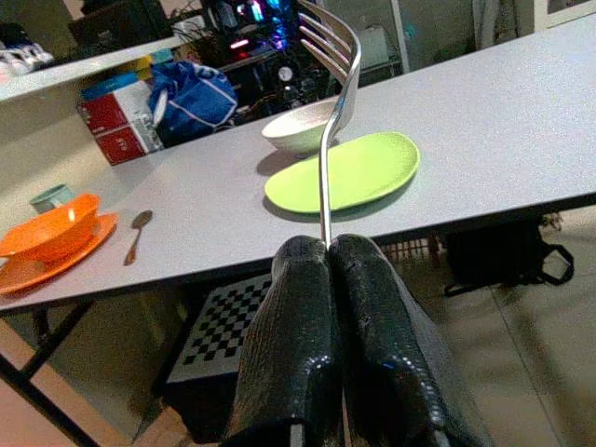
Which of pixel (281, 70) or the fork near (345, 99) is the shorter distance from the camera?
The fork near (345, 99).
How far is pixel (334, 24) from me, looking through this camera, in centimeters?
14cm.
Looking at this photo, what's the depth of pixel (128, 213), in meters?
0.71m.
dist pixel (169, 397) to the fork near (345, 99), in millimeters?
1005mm.
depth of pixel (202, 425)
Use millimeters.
983mm.
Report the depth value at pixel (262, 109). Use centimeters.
124cm.
